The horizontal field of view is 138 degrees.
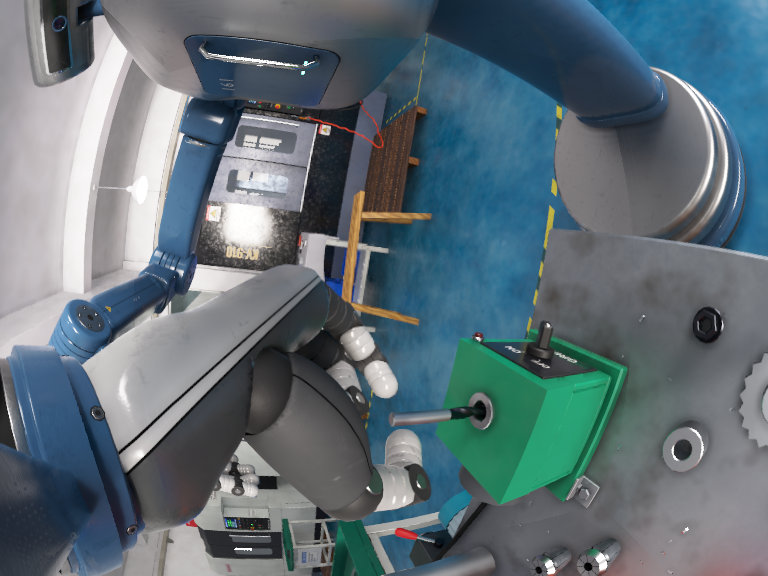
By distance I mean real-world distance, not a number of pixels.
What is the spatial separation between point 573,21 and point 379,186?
2.652m

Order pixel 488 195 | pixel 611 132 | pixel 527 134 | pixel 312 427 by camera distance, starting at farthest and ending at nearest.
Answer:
pixel 488 195, pixel 527 134, pixel 611 132, pixel 312 427

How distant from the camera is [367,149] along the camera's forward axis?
336.8 cm

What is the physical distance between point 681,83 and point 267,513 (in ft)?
19.093

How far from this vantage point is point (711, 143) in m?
0.367

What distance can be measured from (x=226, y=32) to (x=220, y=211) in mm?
3176

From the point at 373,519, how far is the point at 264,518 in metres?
2.486

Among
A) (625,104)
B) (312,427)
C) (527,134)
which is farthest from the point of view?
(527,134)

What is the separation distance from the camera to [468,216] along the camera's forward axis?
1.743m

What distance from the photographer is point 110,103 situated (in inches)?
105.98

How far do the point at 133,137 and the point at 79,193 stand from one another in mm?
2315

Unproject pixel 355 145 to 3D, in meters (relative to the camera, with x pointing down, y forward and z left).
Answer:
(-1.594, 3.312, 0.319)

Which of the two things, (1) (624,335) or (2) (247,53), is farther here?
(2) (247,53)

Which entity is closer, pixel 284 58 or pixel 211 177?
pixel 284 58

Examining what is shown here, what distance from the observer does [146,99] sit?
4284 mm

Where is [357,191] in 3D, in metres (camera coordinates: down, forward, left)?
(-1.074, 3.430, 0.295)

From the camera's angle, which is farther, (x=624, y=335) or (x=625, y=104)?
(x=625, y=104)

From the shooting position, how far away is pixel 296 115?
319.6cm

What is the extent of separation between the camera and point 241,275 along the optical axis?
590.3cm

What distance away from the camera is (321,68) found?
12.07 inches

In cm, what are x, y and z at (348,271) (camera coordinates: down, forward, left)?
(-11.0, 211.3, 23.7)

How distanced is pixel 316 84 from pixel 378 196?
2.634 m

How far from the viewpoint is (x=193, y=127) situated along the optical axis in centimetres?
50.2
